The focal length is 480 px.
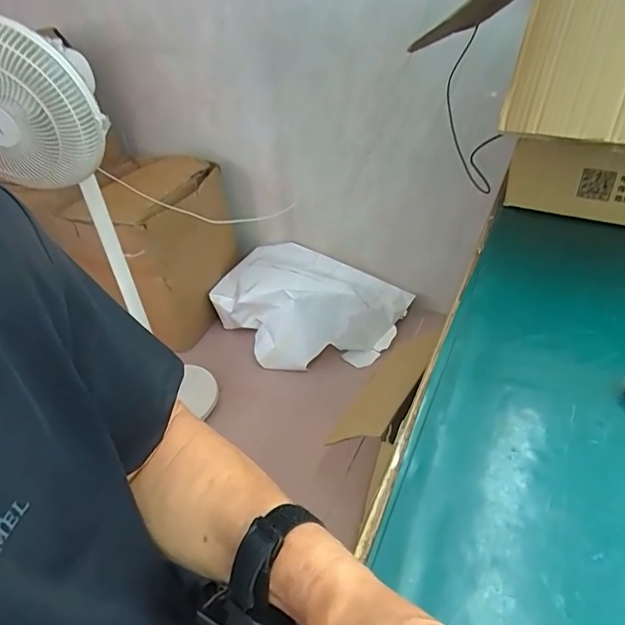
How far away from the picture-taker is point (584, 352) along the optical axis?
18.86 inches

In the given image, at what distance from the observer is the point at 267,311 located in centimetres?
161.9

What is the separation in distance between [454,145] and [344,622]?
1.27 m

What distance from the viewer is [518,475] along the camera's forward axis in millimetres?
376

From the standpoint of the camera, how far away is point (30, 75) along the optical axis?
759 millimetres

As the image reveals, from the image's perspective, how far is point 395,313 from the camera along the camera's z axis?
5.513ft

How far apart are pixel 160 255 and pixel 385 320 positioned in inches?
29.40

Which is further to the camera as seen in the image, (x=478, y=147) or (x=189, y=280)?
(x=189, y=280)

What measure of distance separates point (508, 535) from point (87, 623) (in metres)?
0.27

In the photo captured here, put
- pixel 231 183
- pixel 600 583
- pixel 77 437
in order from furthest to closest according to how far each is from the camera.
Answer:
pixel 231 183, pixel 600 583, pixel 77 437

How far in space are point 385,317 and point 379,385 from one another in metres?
0.22

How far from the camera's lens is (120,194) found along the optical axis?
58.05 inches

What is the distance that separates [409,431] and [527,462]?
0.10m

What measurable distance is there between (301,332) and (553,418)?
1200 millimetres

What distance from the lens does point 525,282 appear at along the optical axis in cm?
58.9

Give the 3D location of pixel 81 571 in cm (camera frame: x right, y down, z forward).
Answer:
(-12.1, 13.5, 25.2)

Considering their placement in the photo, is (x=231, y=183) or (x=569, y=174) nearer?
(x=569, y=174)

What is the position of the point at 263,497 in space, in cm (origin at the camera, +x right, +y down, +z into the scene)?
(-3.3, 12.5, 32.5)

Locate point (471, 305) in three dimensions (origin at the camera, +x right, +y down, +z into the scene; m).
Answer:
(0.188, -0.009, 0.570)

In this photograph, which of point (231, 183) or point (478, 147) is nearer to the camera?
point (478, 147)

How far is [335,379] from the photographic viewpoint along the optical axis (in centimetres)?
160.3

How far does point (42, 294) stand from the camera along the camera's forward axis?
0.23m

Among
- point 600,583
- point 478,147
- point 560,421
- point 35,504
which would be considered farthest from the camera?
point 478,147
